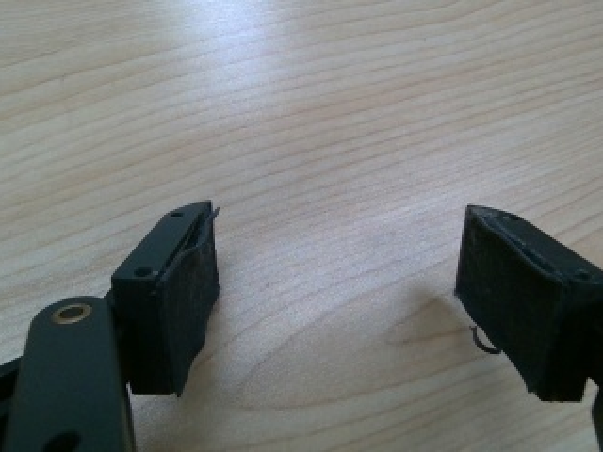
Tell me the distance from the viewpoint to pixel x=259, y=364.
approximately 100 mm
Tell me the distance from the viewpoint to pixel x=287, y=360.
approximately 101 mm
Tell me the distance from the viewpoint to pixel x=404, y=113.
approximately 143 mm
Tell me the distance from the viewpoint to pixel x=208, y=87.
approximately 141 mm
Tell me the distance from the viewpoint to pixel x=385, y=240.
approximately 119 mm
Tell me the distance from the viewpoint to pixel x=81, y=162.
approximately 122 mm
